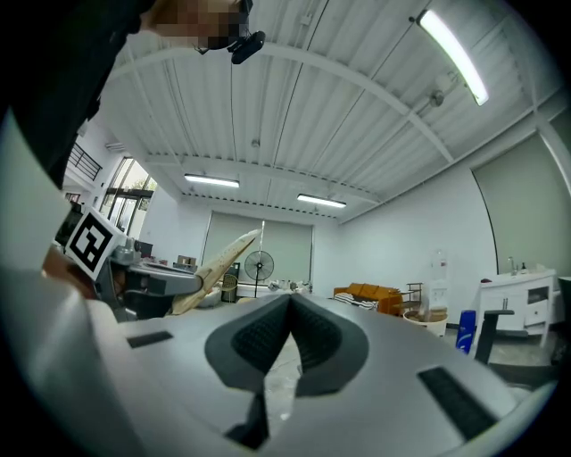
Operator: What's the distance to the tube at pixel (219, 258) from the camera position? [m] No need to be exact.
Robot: 0.20 metres
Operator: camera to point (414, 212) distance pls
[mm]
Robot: 2295 millimetres
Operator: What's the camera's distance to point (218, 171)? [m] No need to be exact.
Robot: 2.45 metres
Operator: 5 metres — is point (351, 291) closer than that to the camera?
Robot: yes
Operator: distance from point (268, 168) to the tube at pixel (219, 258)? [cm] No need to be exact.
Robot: 265 centimetres
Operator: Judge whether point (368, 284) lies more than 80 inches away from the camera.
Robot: yes
